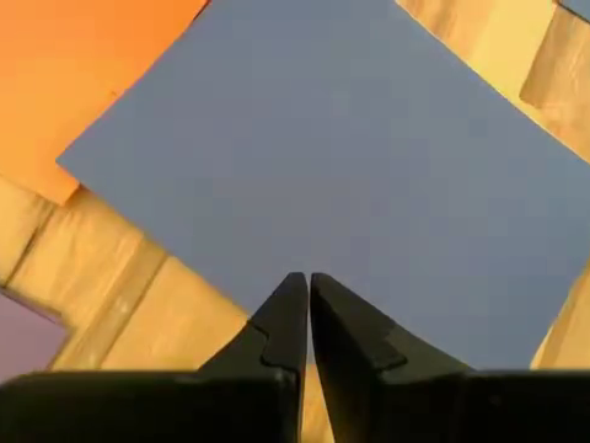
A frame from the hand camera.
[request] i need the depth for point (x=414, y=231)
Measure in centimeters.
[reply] 26.7 cm
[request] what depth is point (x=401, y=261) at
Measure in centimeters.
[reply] 26.1 cm
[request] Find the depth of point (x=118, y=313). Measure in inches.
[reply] 8.6 in
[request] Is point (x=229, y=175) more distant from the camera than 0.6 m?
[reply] No
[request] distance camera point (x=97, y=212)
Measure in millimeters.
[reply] 224 mm
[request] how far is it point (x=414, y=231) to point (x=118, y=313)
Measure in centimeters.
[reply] 19.0 cm
